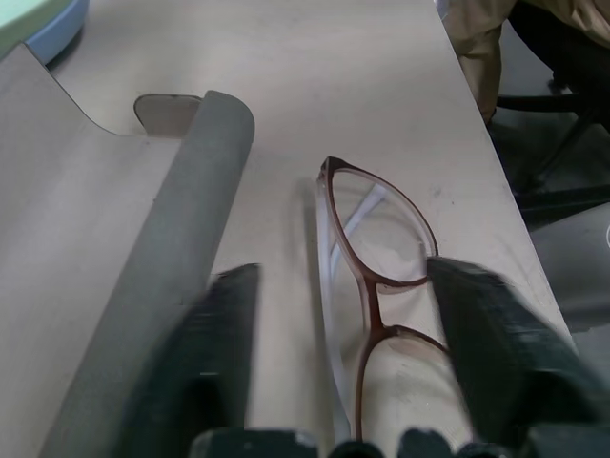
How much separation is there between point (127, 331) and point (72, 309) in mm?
50

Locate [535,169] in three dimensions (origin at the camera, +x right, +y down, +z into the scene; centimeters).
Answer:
(57.0, -15.5, 92.3)

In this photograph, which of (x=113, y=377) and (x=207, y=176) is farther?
(x=207, y=176)

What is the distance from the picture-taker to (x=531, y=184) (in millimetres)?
919

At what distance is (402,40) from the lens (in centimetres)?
21.7

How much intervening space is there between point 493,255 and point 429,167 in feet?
0.16

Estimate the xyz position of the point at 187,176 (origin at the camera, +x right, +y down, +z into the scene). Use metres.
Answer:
(-0.042, -0.020, 0.135)

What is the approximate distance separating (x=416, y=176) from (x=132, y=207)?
0.12 m

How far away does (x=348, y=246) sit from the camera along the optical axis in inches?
5.60

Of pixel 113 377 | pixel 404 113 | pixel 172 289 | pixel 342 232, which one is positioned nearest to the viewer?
pixel 113 377

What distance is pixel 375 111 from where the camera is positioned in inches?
7.41

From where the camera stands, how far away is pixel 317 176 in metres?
0.17

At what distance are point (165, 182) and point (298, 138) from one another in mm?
73

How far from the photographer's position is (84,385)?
0.10 metres

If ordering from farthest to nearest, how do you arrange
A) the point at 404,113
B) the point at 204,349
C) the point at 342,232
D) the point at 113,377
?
the point at 404,113
the point at 342,232
the point at 113,377
the point at 204,349

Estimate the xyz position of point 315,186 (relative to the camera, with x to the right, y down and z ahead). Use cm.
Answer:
(0.5, -2.0, 16.6)

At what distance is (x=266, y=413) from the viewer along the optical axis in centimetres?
11.9

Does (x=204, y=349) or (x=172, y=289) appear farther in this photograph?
(x=172, y=289)

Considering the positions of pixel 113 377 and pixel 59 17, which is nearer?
pixel 113 377

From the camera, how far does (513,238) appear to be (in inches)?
5.70

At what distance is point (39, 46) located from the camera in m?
0.21

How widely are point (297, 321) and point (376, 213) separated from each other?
5.5cm

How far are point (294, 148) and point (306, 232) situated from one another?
4.7cm
